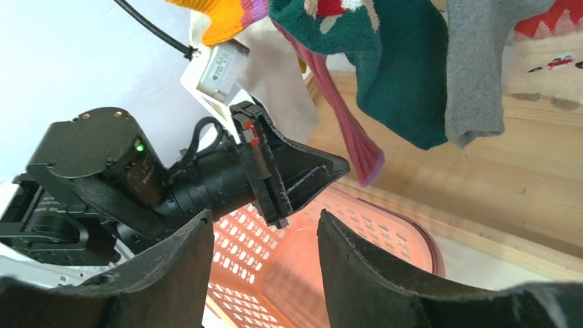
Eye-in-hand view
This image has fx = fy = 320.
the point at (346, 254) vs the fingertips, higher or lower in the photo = lower
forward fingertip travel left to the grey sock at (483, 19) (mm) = 116
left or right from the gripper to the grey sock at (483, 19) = right
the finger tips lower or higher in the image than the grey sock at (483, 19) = lower
